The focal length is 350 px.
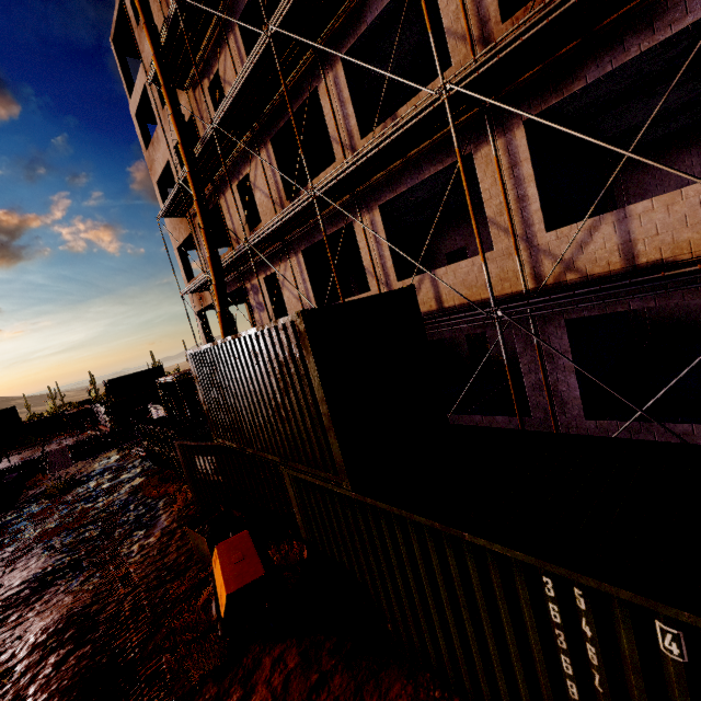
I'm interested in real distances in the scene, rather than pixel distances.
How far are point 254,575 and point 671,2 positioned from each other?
10838 mm

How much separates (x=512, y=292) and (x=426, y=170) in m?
3.64

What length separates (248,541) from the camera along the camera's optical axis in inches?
268

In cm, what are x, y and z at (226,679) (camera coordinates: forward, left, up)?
(559, 198, -525)

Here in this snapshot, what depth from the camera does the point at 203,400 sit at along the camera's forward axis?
9453mm

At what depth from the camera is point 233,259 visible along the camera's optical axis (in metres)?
13.9

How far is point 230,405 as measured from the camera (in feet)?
25.9

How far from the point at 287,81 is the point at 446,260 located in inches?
404

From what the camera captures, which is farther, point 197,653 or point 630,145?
point 630,145

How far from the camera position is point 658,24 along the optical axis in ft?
17.4

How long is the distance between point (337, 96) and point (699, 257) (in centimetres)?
925

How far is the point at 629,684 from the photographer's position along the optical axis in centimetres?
267

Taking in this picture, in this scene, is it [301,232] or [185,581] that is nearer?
[185,581]

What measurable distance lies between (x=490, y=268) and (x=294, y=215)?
6.00m

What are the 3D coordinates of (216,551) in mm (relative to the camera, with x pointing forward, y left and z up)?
(6801, 2603, -3900)

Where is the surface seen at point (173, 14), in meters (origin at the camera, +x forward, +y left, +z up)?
(11.71, 5.91, 11.22)

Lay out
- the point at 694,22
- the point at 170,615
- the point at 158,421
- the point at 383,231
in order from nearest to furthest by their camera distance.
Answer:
1. the point at 694,22
2. the point at 170,615
3. the point at 383,231
4. the point at 158,421

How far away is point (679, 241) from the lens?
226 inches

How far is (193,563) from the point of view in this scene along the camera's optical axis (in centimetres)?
879

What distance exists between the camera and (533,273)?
7434 millimetres

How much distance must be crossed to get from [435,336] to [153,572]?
9433 millimetres

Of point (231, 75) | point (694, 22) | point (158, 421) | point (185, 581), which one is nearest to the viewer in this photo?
point (694, 22)

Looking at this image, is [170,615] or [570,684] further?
[170,615]
